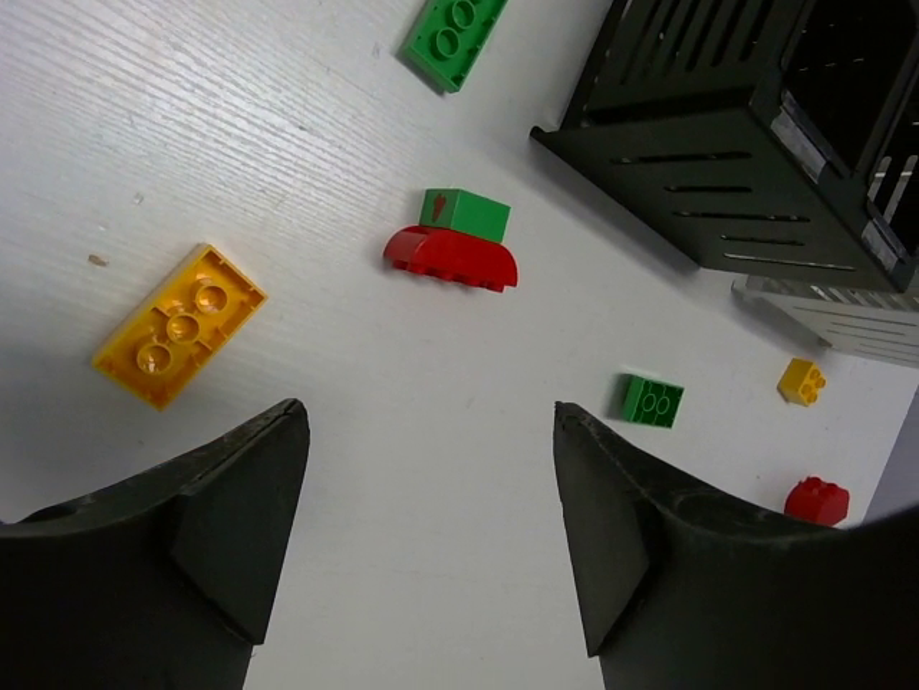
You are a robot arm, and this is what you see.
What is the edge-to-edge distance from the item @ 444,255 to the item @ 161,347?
approx. 62 mm
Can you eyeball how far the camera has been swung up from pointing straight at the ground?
approx. 35°
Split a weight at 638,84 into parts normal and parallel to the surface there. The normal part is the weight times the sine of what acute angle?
approx. 2°
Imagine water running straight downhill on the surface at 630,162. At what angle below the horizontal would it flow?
approx. 89°
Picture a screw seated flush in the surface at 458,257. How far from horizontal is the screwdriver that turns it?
approx. 89°
